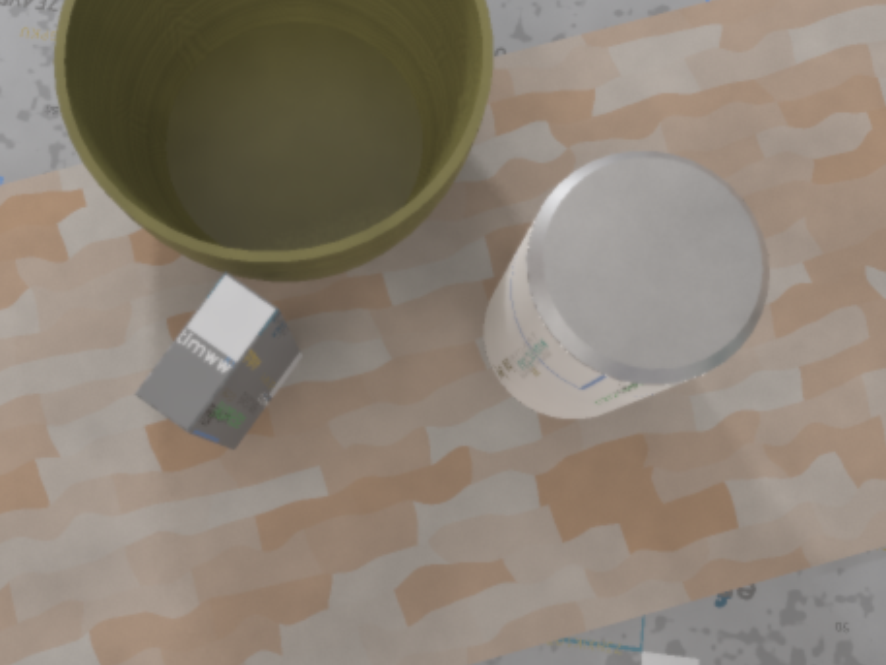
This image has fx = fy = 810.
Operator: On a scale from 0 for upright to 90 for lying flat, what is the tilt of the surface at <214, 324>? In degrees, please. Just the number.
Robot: 90
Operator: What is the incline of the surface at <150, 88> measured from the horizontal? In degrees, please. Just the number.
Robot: 68
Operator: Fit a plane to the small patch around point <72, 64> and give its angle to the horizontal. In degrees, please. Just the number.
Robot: 86
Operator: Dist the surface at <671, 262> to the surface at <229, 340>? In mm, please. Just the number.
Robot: 140
